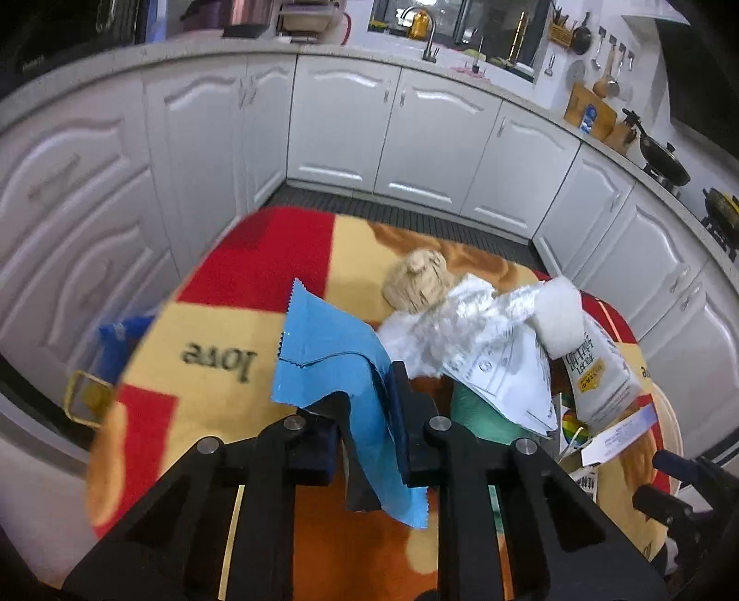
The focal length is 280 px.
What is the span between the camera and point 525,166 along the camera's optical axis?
1.11 m

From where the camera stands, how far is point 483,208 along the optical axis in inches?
52.48

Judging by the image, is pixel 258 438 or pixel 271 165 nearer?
pixel 258 438

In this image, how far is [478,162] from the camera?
3.789 ft

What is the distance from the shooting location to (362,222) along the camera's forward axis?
0.32m

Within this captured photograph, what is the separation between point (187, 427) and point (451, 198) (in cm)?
143.7

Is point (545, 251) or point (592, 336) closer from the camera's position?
point (592, 336)

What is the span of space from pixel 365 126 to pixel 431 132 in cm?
29.8

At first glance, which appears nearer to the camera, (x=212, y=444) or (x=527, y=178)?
(x=212, y=444)

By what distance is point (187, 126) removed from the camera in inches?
18.55

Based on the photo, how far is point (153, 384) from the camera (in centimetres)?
15.3

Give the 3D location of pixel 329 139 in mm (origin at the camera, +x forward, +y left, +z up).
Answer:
(1177, 171, 764)

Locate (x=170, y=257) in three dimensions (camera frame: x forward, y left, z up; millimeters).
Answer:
(573, 481, 111)

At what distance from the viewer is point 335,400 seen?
0.296 ft

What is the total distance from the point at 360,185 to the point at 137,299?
1143mm

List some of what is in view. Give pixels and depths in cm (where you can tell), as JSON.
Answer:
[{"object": "blue wrapper", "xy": [324, 351]}, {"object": "milk carton", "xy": [601, 370], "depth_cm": 14.6}, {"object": "tan paper wad", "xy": [416, 282], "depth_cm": 20.4}, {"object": "patterned cloth", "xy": [222, 323], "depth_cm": 19.9}]

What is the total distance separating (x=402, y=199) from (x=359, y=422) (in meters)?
1.41

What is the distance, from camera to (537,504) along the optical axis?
45mm
